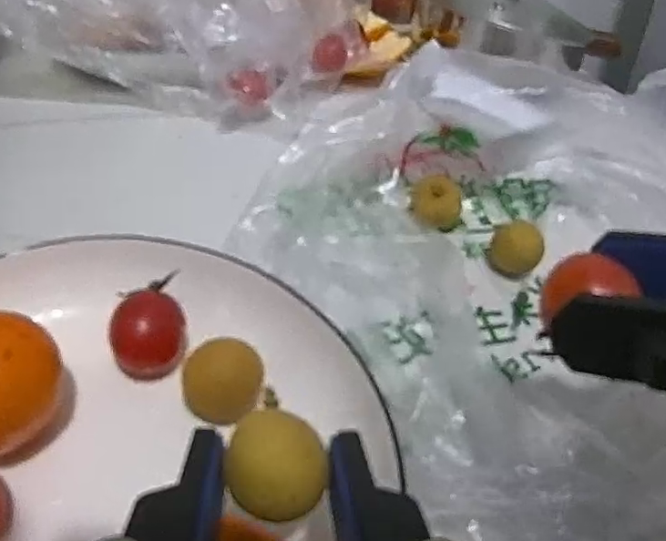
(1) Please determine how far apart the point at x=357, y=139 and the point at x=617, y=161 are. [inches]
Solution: 6.1 inches.
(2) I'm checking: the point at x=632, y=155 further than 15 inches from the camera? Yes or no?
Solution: No.
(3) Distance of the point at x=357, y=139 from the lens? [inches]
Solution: 10.4 inches.
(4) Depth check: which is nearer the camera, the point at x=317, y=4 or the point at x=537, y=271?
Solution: The point at x=537, y=271.
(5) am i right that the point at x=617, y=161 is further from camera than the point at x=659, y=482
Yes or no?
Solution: Yes.
